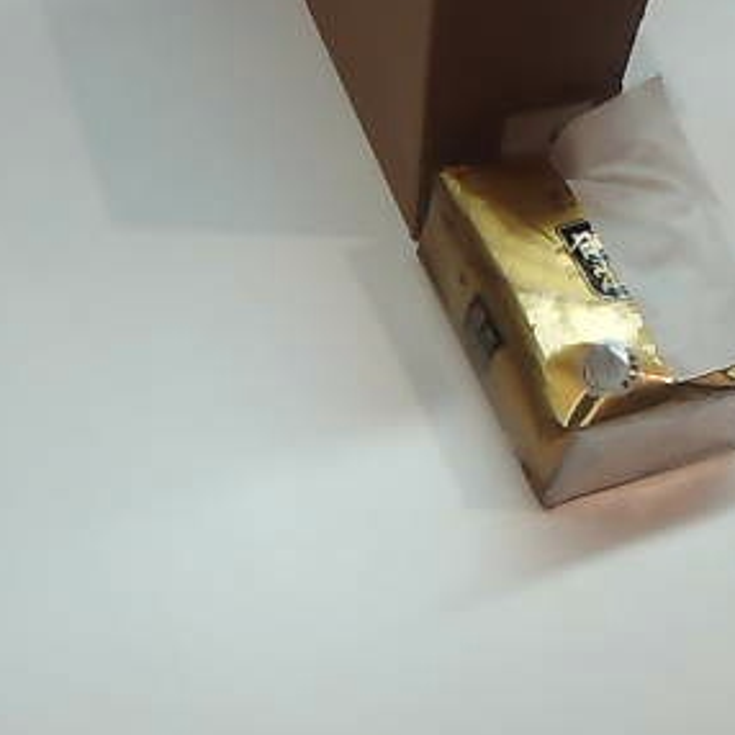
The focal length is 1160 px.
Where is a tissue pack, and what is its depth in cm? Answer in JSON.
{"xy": [597, 415], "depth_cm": 43.1}
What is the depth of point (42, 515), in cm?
43.7
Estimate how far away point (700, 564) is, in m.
0.470
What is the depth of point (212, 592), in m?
0.432
